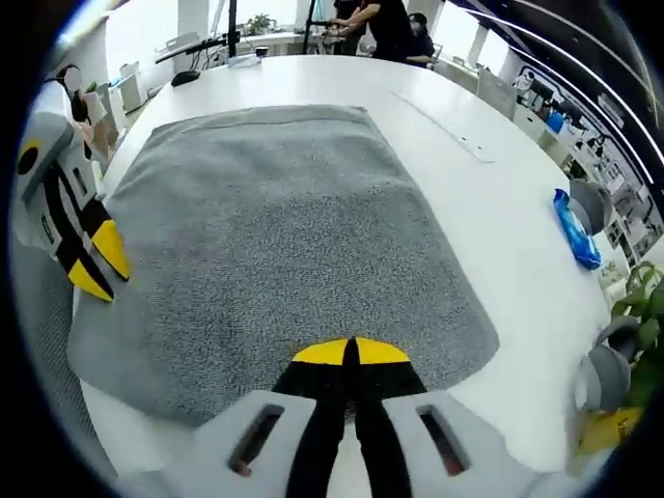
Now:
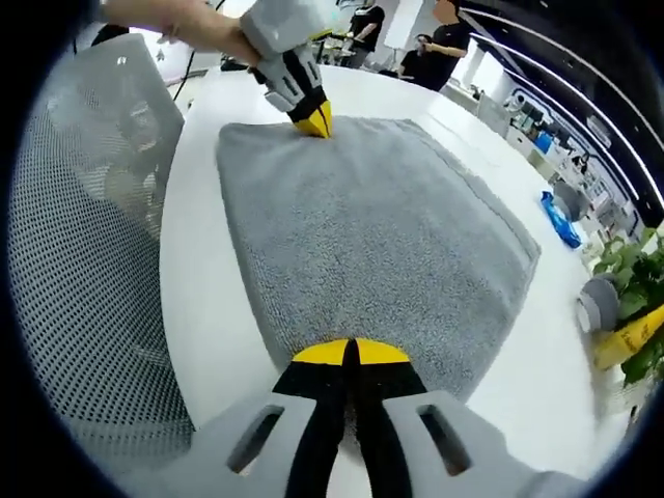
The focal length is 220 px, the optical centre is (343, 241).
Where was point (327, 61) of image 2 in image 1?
[317, 49]
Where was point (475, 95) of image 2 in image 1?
[479, 74]
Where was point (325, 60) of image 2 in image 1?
[315, 48]
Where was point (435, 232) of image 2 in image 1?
[281, 337]
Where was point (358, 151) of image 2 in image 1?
[224, 190]
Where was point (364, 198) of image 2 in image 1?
[192, 280]
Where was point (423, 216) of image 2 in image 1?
[271, 304]
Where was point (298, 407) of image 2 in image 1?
on the gripper
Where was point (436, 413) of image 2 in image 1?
on the gripper
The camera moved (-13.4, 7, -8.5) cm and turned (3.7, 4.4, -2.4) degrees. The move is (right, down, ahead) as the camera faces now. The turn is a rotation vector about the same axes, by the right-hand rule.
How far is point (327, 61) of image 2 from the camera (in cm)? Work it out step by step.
Match in image 1: (317, 49)
Lens distortion: too large to triangulate
Estimated depth ≈ 177.5 cm
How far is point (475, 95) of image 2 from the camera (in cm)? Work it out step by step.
Match in image 1: (479, 74)
Lens distortion: too large to triangulate
Estimated depth ≈ 258.6 cm
